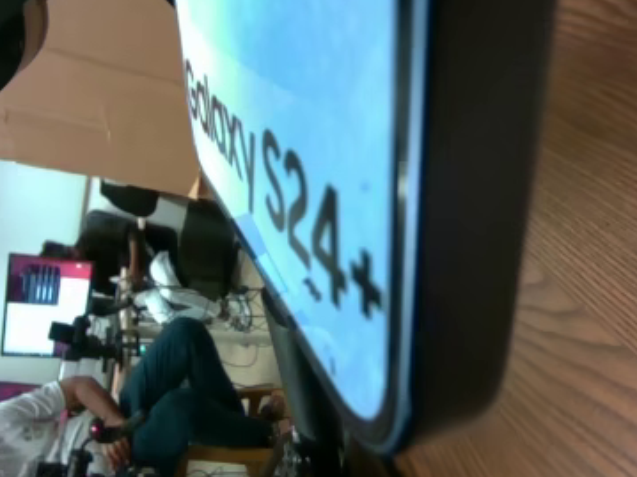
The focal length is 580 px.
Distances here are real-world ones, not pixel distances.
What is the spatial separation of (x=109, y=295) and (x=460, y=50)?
11.922ft

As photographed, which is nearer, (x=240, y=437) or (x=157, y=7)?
(x=157, y=7)

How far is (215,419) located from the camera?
2118mm

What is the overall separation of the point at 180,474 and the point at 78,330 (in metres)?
1.58

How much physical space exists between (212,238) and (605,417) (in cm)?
334.2

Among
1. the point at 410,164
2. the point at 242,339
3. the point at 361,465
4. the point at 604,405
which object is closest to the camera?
the point at 410,164

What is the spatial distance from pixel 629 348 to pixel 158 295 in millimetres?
3235

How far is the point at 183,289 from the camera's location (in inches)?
133.23

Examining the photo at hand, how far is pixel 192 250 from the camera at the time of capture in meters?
3.51

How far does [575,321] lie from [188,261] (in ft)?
10.92

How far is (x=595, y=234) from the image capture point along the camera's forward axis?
0.996ft

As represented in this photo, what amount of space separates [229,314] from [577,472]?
3115 mm

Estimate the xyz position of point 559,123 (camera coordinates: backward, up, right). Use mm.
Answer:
(-340, 69, 144)

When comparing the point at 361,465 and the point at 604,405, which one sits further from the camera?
the point at 604,405

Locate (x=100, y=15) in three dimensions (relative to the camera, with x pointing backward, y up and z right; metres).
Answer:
(-0.685, 0.261, -0.254)

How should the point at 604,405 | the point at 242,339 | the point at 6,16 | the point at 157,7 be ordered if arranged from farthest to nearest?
the point at 242,339 > the point at 157,7 > the point at 604,405 > the point at 6,16

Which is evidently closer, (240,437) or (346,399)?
(346,399)

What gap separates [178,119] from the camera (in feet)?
2.51

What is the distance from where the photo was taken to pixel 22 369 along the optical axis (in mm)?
3709

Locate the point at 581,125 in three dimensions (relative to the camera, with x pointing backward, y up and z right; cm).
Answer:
(-32.4, 6.5, 15.0)

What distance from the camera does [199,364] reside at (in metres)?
2.23

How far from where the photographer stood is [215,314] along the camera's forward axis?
3308 mm

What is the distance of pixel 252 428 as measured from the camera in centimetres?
219.4
